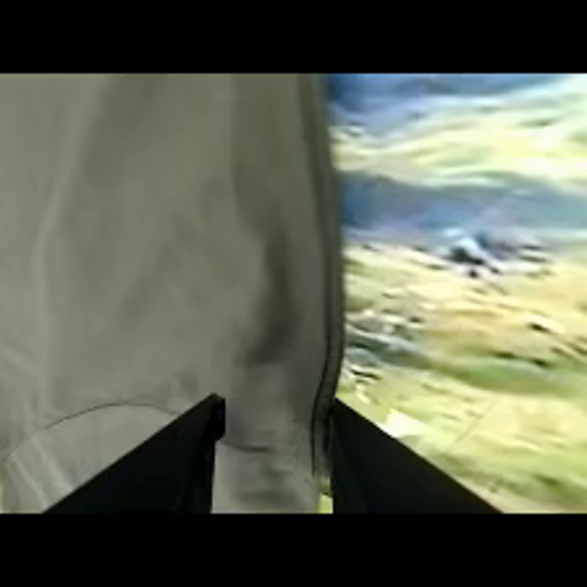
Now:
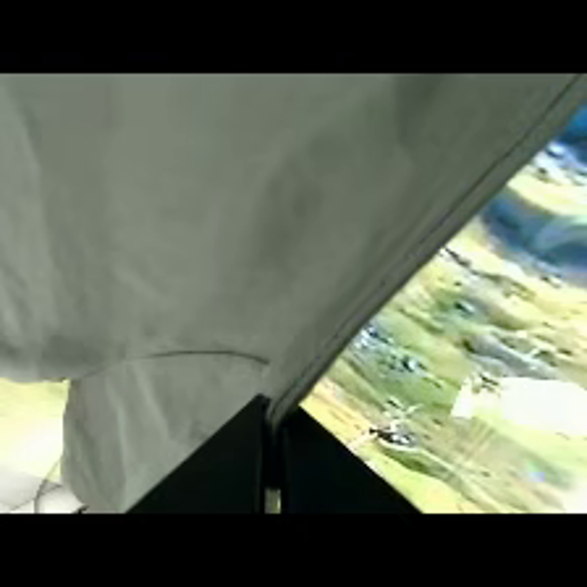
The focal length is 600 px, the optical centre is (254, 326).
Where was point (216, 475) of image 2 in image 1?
on the gripper
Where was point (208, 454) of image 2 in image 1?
on the gripper
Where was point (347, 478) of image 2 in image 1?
on the gripper
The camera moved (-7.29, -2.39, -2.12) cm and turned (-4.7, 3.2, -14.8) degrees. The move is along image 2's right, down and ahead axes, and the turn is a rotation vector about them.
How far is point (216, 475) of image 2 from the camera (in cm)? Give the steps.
In image 1: it moves with the camera, so can't triangulate
Depth ≈ 13.5 cm
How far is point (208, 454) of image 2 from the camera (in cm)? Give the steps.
In image 1: it moves with the camera, so can't triangulate
Depth ≈ 14.9 cm
